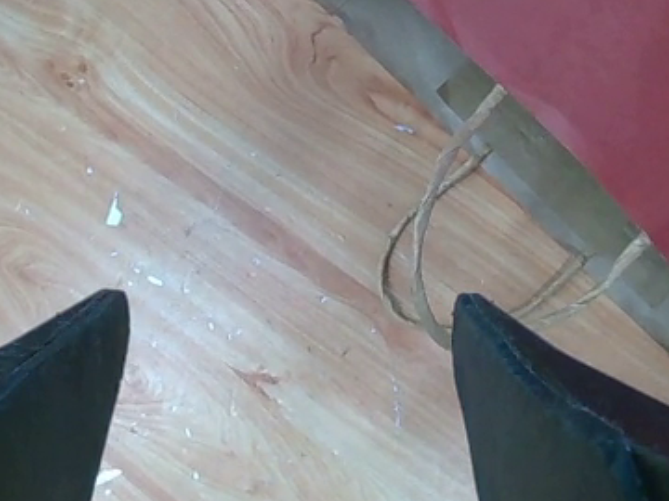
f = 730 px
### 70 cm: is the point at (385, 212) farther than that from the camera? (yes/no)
no

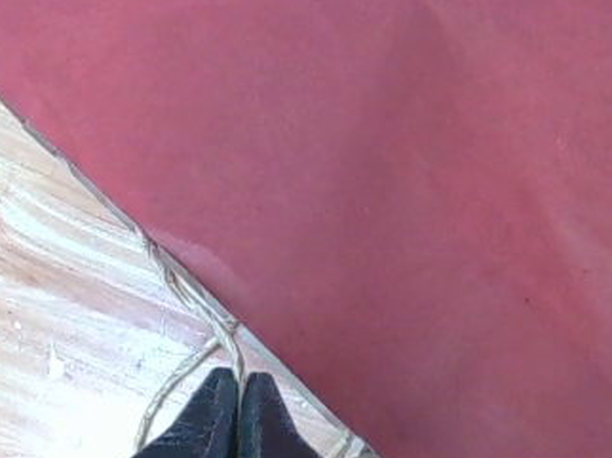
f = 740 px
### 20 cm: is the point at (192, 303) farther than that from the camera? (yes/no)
yes

